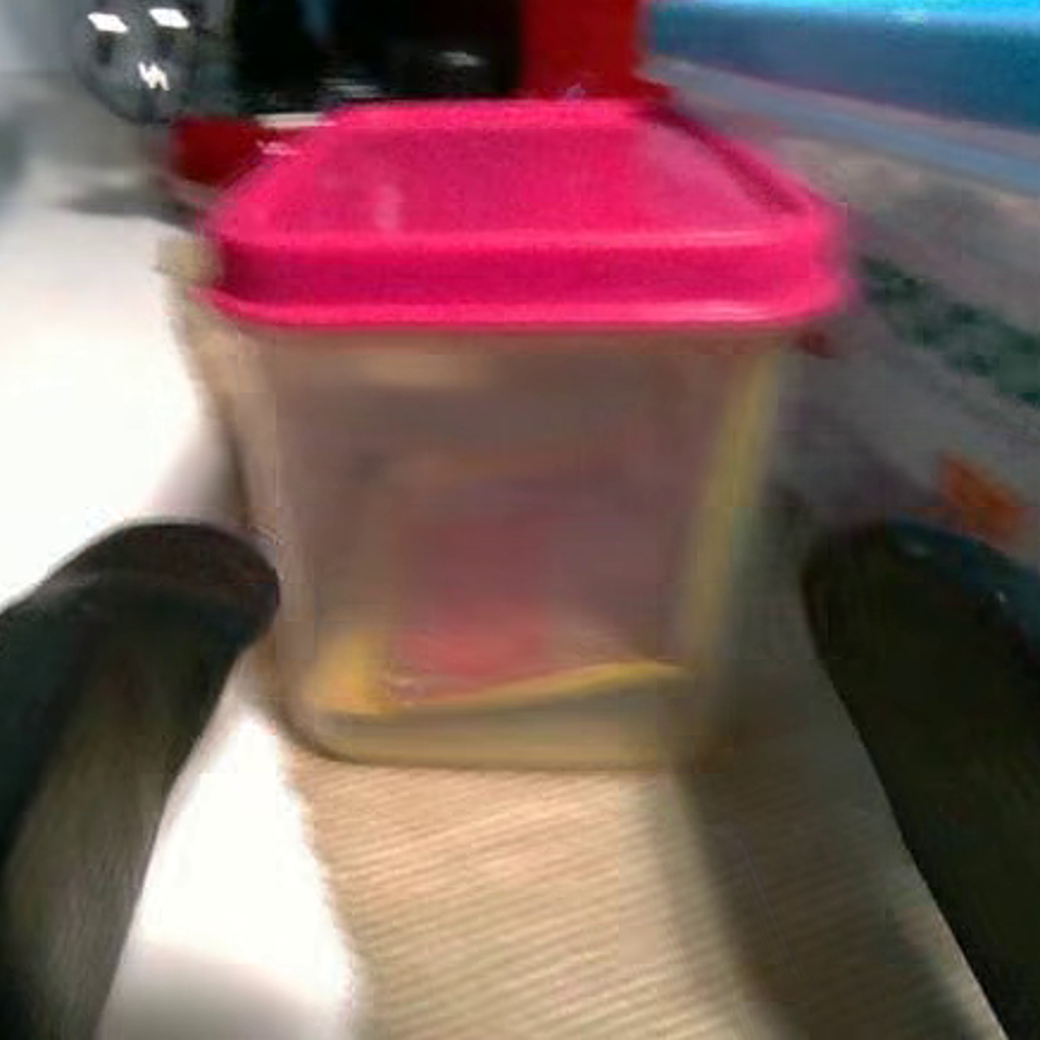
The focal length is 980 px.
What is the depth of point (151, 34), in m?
0.348
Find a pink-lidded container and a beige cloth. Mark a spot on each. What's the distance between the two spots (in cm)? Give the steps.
Pink-lidded container: pixel (505, 320), depth ≈ 9.0 cm
Beige cloth: pixel (738, 896), depth ≈ 10.5 cm
Offset across the image ≈ 6.5 cm
Depth offset = 10.5 - 9.0 = 1.5 cm
Straight-line distance = √(offset across the image² + depth offset²) = √(6.5² + 1.5²) = 6.7 cm
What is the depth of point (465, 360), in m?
0.096
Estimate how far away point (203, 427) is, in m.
0.219
